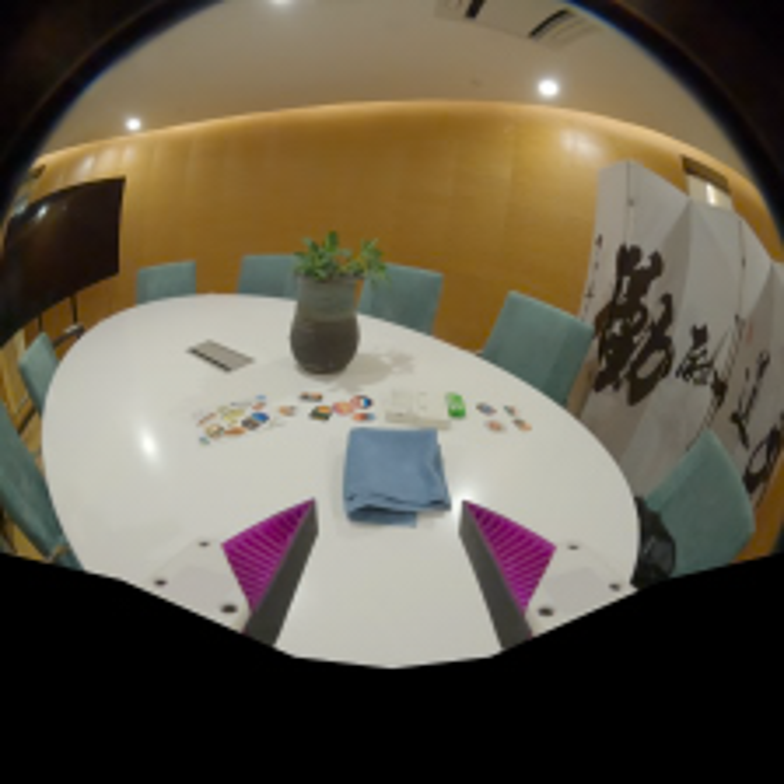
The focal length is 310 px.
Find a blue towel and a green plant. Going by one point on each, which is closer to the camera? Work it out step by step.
Blue towel: pixel (390, 474), depth ~ 52.4 cm
Green plant: pixel (323, 260), depth ~ 69.5 cm
Depths: 52.4 < 69.5
Closer to the camera: blue towel
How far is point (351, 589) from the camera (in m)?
0.353
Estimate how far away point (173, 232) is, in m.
2.521
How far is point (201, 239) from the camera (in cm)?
270.5
